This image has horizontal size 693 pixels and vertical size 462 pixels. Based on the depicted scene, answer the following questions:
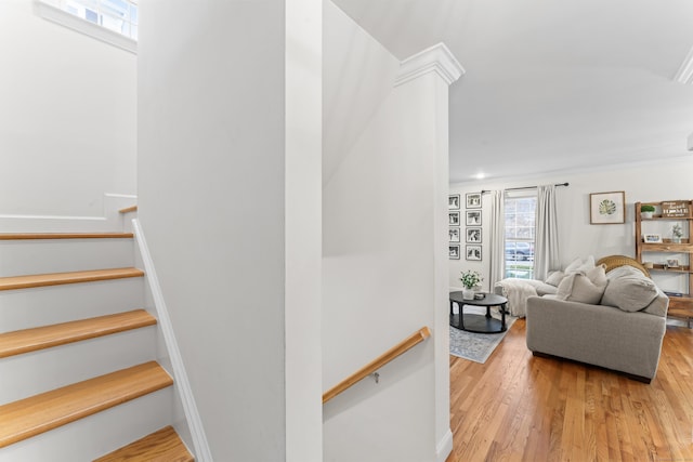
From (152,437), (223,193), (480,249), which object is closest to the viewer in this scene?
(223,193)

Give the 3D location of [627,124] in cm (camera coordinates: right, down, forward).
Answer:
(292, -110, 300)

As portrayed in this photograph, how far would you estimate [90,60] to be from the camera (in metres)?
2.11

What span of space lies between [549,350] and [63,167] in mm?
4693

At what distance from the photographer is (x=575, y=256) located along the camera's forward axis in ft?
17.0

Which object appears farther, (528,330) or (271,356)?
(528,330)

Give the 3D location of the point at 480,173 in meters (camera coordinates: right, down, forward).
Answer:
(2.57, -1.10, 5.55)

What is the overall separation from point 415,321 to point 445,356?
0.29 meters

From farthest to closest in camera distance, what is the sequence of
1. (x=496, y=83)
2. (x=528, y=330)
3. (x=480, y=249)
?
1. (x=480, y=249)
2. (x=528, y=330)
3. (x=496, y=83)

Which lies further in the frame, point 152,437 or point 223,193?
point 152,437

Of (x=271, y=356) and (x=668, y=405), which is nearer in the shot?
(x=271, y=356)

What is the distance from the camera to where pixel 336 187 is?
7.18 feet

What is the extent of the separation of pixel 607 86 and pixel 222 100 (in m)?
2.75

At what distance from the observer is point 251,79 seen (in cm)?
79

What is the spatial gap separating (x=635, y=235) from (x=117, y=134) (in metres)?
6.89

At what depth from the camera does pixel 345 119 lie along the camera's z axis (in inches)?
73.7

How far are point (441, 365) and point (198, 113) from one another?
1.80 metres

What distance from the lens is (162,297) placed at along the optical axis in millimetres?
1263

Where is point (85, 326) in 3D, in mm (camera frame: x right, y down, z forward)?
(-1069, 389, 1180)

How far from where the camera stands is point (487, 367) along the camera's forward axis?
9.94 feet

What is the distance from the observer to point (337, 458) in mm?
2076

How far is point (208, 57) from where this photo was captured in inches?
38.6

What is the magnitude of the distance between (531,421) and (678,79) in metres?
2.68
